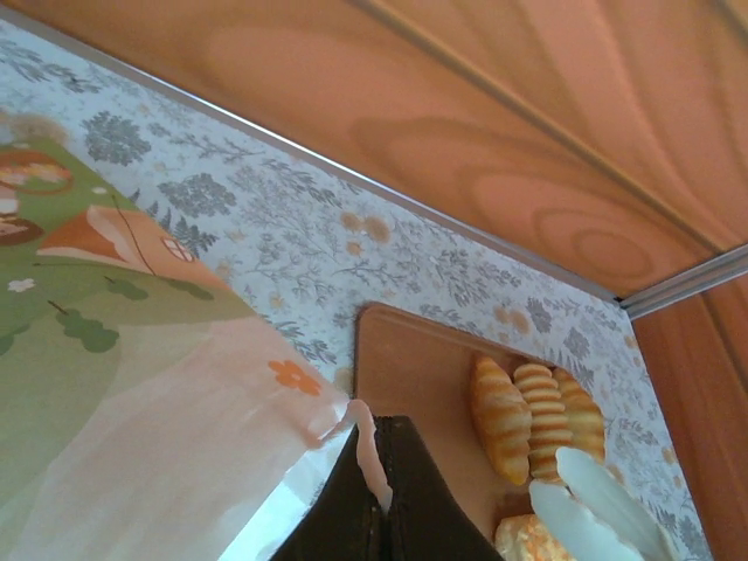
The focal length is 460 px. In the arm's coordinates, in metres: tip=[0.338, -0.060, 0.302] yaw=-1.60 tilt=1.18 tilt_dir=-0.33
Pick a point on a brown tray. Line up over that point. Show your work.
Brown tray: pixel (414, 361)
Where the gripper would land: (121, 545)
Offset right in the image ≈ 0.246 m
Offset up in the image ≈ 0.193 m
Image right, in the arm's axes = (cos(yaw), sin(yaw)) = (cos(-1.60), sin(-1.60)) = (-0.029, -1.000)
Image up, in the arm's axes = (-sin(yaw), cos(yaw)) = (1.000, -0.029)
Move = offset right × image right + offset up × image up = 0.246 × (-0.029, -1.000) + 0.193 × (1.000, -0.029) = (0.186, -0.252) m
Target = tip + move = (0.338, -0.060) + (0.186, -0.252) = (0.524, -0.312) m
Distance to move = √(0.186² + (-0.252)²) = 0.313 m
Already lined up (within 0.02 m)? 0.313 ≥ 0.02, so no
